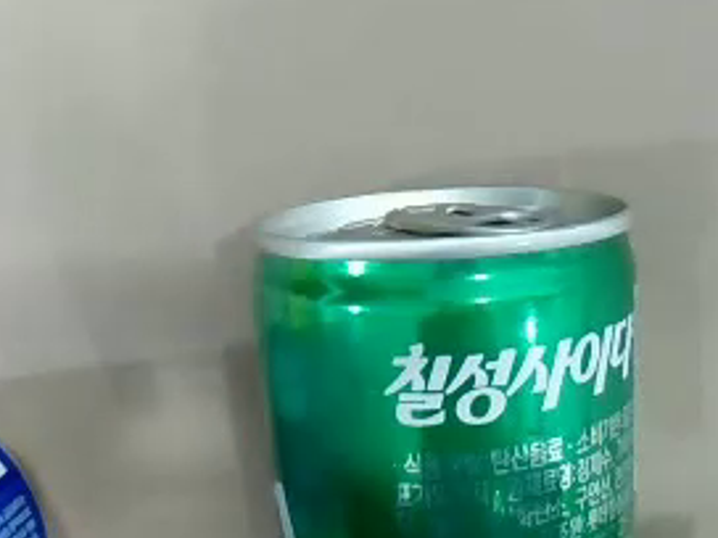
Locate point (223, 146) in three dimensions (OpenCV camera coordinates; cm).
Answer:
(-2.3, -2.0, 15.6)

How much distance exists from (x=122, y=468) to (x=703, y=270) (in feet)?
0.356

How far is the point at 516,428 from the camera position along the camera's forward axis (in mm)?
109

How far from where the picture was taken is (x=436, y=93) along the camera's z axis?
0.149 m

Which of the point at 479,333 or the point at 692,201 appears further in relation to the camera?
the point at 692,201

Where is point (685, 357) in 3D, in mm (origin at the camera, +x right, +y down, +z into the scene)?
(54, 14, 152)

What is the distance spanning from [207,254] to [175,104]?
0.084 feet

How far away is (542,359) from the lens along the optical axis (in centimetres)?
10.9

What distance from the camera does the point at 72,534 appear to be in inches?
6.93

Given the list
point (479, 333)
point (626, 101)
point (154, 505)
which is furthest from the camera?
point (154, 505)

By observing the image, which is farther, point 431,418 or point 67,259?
point 67,259

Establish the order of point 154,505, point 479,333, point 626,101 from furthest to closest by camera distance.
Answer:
point 154,505
point 626,101
point 479,333

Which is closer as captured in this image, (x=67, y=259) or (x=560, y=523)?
(x=560, y=523)

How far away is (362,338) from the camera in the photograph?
0.360 feet

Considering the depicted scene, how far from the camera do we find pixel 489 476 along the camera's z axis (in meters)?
0.110

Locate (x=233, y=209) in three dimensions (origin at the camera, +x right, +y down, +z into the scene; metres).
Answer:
(-0.021, -0.010, 0.158)

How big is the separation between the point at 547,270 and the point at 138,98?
8.2cm

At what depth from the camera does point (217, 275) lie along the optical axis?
0.161m

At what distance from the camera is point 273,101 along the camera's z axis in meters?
0.154

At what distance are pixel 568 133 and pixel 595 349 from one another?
1.87 inches

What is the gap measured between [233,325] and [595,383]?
0.070 m

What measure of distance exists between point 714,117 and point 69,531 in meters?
0.139

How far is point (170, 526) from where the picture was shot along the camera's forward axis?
172 millimetres
